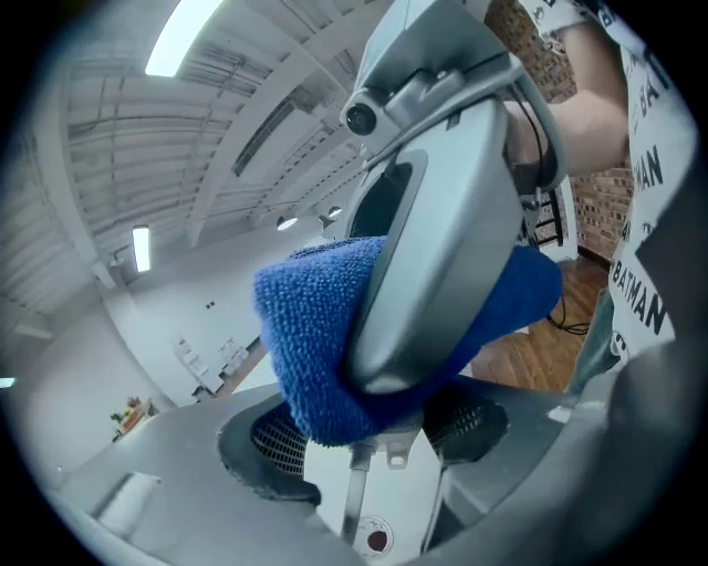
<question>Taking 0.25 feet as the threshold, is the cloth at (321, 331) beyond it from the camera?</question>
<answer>No</answer>
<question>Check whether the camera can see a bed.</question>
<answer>No</answer>
